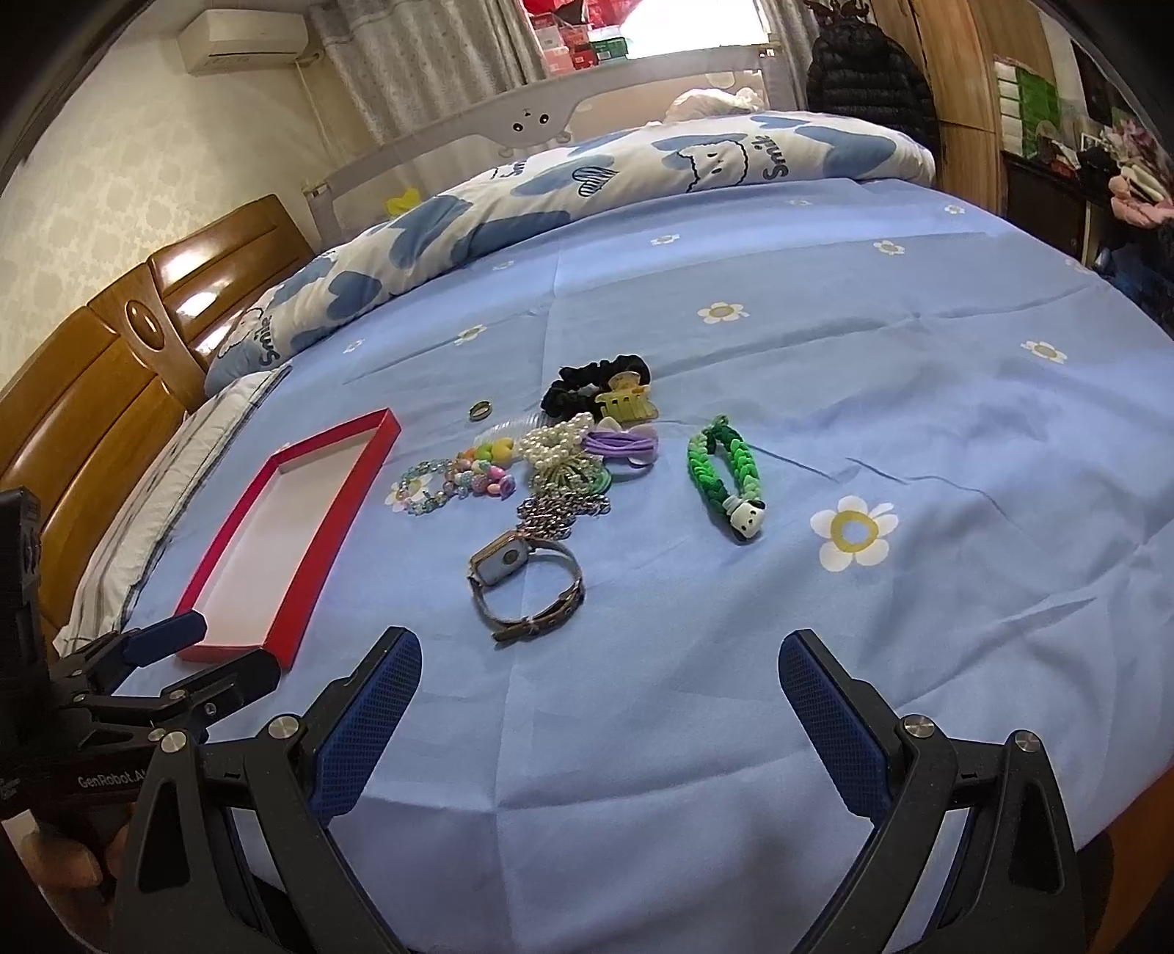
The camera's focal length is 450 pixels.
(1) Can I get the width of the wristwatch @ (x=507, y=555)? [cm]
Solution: 6.1 cm
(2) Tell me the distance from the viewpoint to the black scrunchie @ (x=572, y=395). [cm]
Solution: 34.3 cm
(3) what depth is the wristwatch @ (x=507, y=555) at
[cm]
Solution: 25.4 cm
